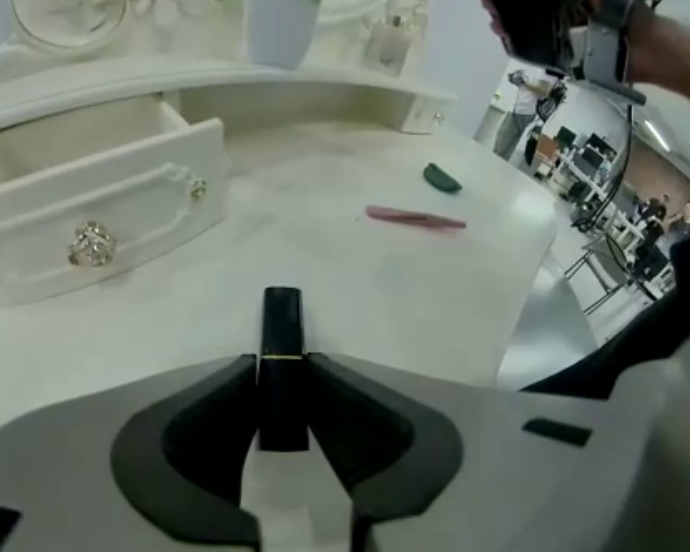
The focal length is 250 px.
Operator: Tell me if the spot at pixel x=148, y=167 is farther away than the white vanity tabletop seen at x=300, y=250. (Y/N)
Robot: N
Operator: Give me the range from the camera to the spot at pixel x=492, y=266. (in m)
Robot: Looks like 0.24 m.
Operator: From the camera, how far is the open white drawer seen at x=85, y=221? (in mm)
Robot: I'd say 81 mm.
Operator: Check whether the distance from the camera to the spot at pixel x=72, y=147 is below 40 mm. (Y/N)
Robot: N
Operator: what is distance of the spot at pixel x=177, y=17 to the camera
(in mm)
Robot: It's about 138 mm away.
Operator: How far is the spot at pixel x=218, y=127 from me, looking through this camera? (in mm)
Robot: Roughly 116 mm.
